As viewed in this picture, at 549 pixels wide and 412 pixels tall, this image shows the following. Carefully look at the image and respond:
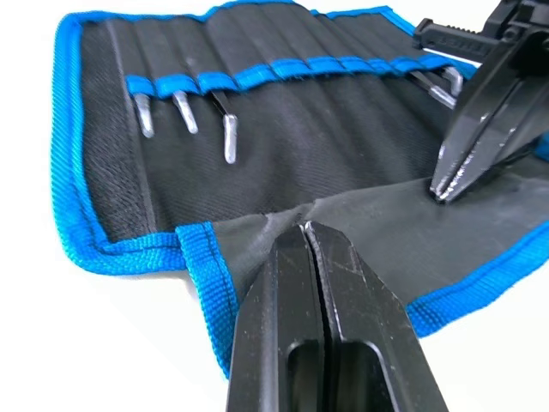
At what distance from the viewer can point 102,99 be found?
0.14 metres

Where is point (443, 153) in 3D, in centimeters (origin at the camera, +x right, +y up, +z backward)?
(6.0, 1.9, -11.9)

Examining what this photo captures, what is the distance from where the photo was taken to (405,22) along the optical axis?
0.22m

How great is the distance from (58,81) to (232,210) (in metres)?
0.10

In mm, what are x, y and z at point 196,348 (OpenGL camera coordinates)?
(-21, -38, -90)

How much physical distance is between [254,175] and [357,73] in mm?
96

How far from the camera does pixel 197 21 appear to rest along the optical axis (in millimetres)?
199

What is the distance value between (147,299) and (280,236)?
0.04 metres

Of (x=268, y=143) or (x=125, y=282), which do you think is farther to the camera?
(x=268, y=143)

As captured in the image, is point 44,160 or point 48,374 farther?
point 44,160

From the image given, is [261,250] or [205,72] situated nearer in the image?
[261,250]

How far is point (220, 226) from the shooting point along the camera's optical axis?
103 mm

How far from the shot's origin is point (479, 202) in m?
0.13

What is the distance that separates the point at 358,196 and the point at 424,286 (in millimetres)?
37

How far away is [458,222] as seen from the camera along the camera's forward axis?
0.12 metres

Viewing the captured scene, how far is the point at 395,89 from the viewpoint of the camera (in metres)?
0.17

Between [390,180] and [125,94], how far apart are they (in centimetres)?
11.4

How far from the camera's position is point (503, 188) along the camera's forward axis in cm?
13.3

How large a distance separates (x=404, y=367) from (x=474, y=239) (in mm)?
76

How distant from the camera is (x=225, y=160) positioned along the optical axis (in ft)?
0.41

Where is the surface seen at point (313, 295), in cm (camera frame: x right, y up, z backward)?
(0.7, -1.7, -6.4)
